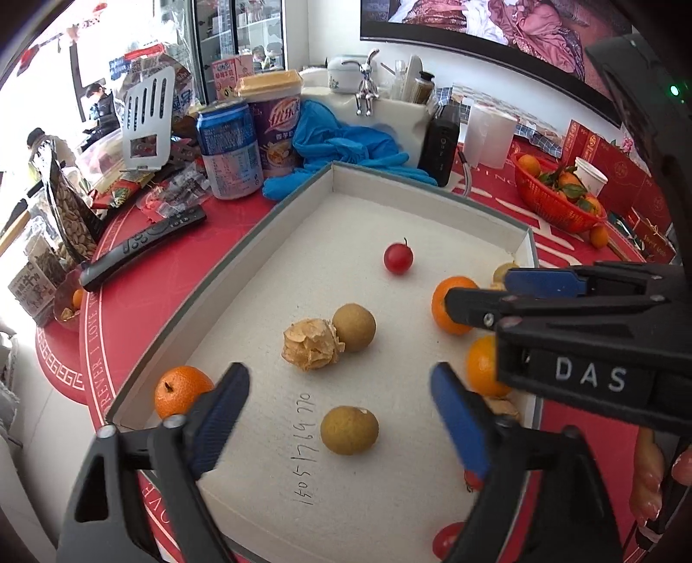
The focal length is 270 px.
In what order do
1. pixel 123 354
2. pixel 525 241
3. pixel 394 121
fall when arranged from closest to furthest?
pixel 123 354 → pixel 525 241 → pixel 394 121

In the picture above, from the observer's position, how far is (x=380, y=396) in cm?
13.7

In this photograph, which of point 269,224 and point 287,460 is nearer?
point 287,460

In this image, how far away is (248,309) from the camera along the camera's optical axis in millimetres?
172

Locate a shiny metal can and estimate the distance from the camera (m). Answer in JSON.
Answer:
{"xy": [229, 149], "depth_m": 0.217}

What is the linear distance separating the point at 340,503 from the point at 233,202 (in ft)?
0.95

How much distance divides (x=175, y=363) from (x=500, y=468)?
0.546 ft

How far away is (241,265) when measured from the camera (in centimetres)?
17.2

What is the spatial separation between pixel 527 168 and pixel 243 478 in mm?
429

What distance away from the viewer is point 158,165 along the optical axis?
23.5 cm

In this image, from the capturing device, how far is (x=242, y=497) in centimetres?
10.0

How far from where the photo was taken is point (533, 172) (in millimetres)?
259

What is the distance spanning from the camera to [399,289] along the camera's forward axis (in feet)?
0.60

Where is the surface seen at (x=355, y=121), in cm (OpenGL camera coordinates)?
(1.8, 20.1, -25.9)

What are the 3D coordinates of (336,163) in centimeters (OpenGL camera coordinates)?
(-0.3, 12.9, -23.6)

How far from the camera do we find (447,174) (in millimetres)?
272

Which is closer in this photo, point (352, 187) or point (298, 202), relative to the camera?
point (298, 202)

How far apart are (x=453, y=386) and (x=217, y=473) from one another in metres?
0.12
